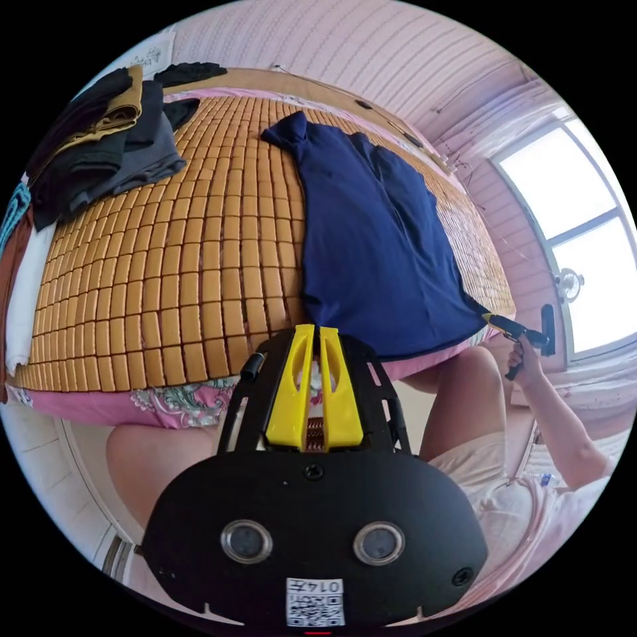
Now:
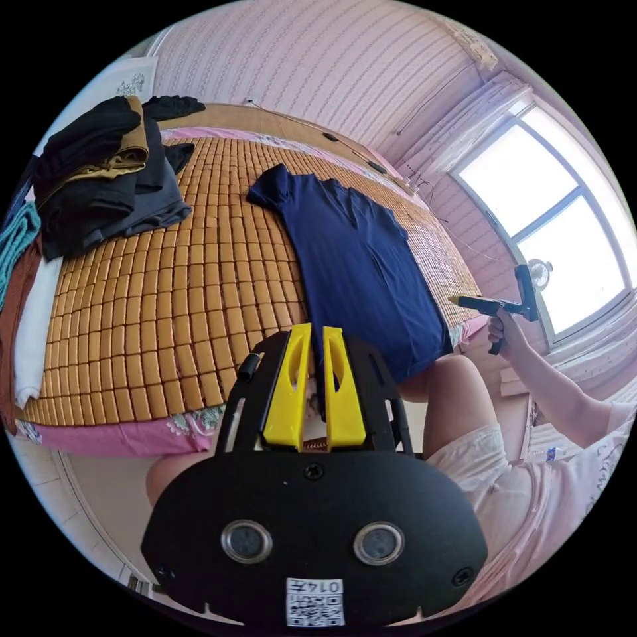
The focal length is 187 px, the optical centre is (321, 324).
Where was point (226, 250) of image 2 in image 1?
[216, 204]
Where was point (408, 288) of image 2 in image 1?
[436, 269]
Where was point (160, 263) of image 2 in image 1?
[141, 221]
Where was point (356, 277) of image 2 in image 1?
[375, 246]
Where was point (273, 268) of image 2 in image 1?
[269, 226]
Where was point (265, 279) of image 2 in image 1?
[256, 238]
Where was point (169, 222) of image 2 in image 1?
[159, 177]
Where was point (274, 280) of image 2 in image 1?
[268, 240]
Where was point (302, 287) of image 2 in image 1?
[304, 251]
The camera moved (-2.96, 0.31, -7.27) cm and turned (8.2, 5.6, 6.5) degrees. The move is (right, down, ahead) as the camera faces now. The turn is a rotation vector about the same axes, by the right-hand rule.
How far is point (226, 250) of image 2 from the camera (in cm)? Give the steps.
Same point in image 1: (216, 204)
Lens distortion: too large to triangulate
Depth by eye ~ 31.1 cm
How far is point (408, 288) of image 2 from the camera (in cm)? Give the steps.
Same point in image 1: (436, 269)
Lens distortion: too large to triangulate
Depth by eye ~ 55.3 cm
